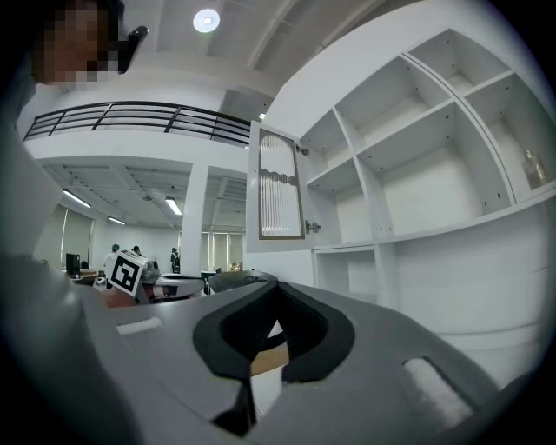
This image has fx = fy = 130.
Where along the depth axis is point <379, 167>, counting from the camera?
Around 18.2in.
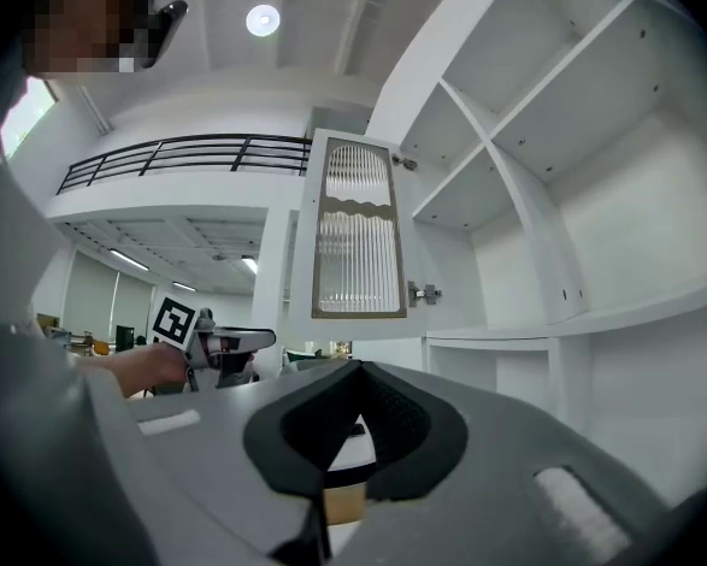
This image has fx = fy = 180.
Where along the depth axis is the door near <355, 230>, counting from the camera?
Around 16.8in.
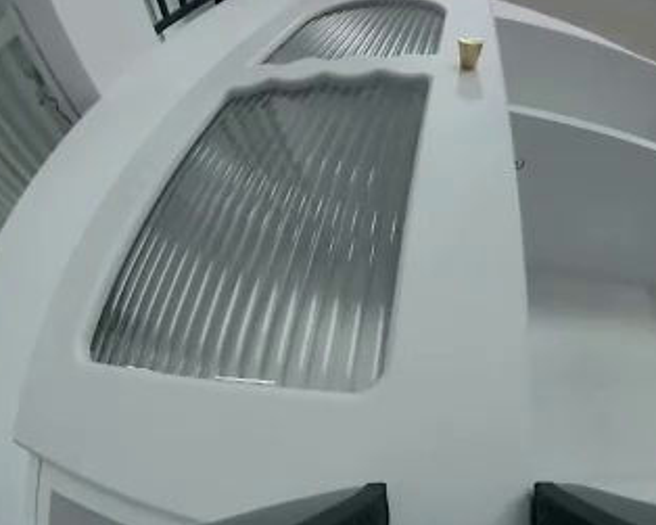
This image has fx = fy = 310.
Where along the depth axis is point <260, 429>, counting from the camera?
Around 4.4in.
